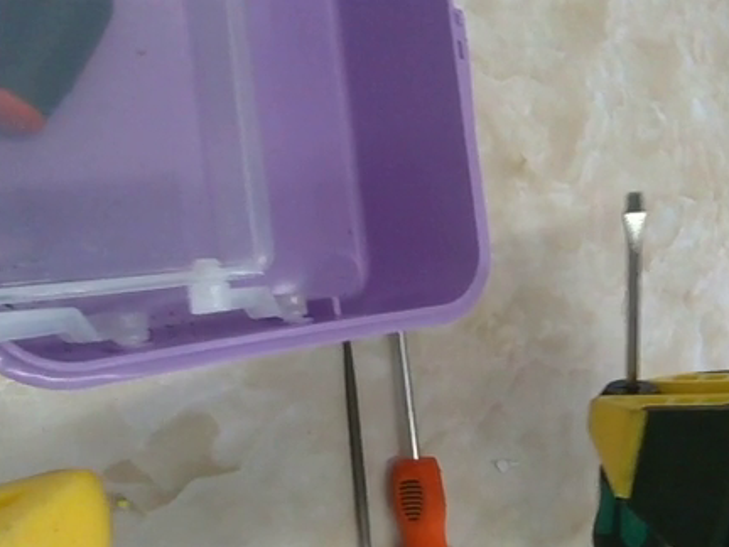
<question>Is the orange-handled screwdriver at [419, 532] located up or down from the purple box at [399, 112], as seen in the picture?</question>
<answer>Down</answer>
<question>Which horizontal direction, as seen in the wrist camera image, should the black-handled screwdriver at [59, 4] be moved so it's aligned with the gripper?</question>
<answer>Right</answer>
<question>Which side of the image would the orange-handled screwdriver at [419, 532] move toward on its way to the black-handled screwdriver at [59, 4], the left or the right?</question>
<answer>Left</answer>
